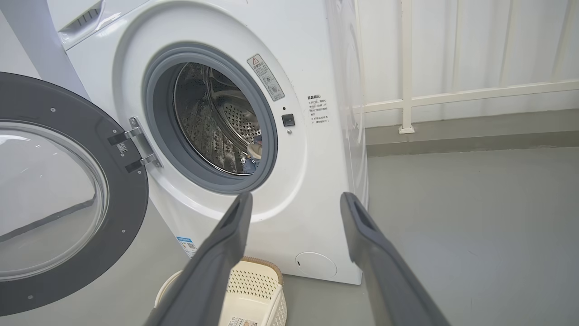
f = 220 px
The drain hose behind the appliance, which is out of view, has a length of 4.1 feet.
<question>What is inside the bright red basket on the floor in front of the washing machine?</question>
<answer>The basket on the floor is not bright red; it is cream or pale beige.</answer>
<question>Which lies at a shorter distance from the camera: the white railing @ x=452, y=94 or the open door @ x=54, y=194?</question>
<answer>the open door</answer>
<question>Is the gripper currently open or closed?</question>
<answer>The gripper is open.</answer>
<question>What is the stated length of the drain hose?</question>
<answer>4.1 feet</answer>
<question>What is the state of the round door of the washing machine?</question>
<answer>The door of the washing machine is open.</answer>
